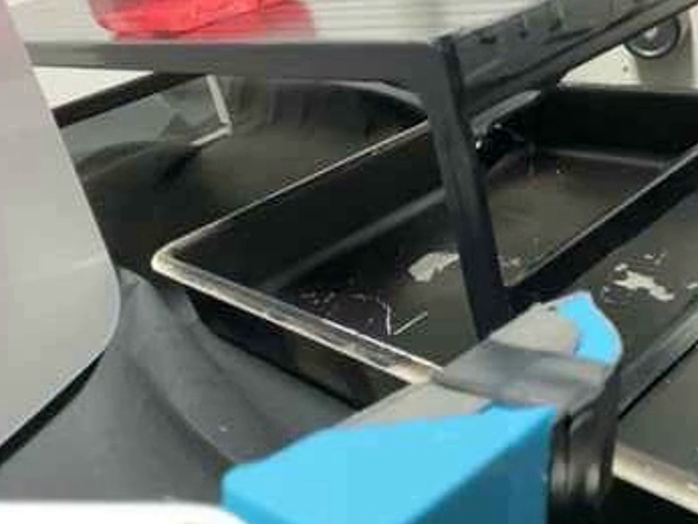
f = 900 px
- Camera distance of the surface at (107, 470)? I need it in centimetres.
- 38.0 cm, roughly.
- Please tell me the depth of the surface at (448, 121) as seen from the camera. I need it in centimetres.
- It's about 24.8 cm away.
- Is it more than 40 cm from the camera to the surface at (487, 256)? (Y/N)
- N
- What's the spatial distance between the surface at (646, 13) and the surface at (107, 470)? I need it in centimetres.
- Just about 27.1 cm.
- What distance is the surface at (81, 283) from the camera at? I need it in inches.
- It's 17.6 in away.
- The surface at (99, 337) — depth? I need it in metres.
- 0.456 m from the camera.
